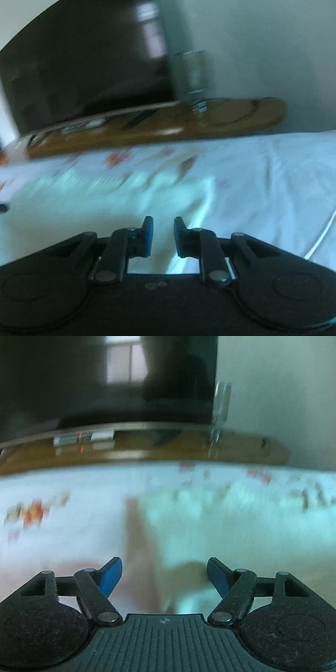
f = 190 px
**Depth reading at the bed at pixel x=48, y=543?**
16.0 centimeters

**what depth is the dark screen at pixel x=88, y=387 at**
57.1 centimeters

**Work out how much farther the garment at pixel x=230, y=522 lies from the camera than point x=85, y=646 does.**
16.0 centimeters

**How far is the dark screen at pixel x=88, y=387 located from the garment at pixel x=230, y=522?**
68.5 centimeters

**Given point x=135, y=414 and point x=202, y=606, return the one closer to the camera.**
point x=202, y=606

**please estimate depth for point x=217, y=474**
31.0 centimeters

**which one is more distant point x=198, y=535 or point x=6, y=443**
point x=6, y=443

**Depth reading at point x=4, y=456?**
65.0 centimeters

